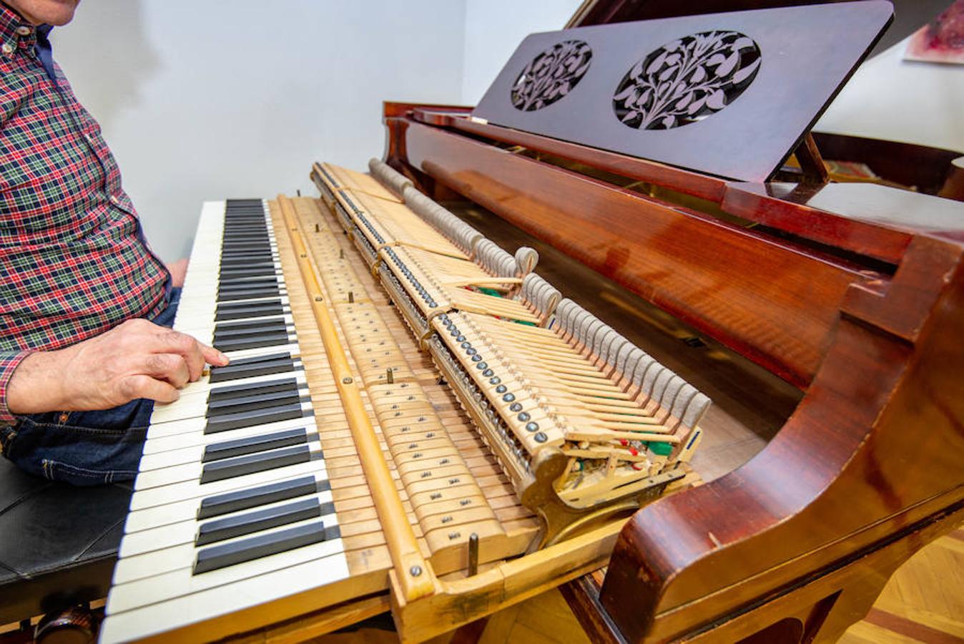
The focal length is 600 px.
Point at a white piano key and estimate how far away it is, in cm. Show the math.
Position in the image: (182, 577)
Edge pixels: (111, 589), (340, 539)
Size in the image = sqrt((340 - 111)^2 + (589 - 539)^2) = 234 px
True size ≈ 14.7 cm
Distance = focal length * true size / size in the image = 600 * 14.7 / 234 = 37.7 cm
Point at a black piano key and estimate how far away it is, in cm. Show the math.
Position in the image: (258, 547)
Edge pixels: (194, 564), (324, 529)
Size in the image = sqrt((324 - 194)^2 + (564 - 529)^2) = 135 px
True size ≈ 8.8 cm
Distance = focal length * true size / size in the image = 600 * 8.8 / 135 = 39.1 cm
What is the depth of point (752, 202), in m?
0.43
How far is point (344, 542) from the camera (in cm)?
39.6
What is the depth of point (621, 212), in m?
0.54
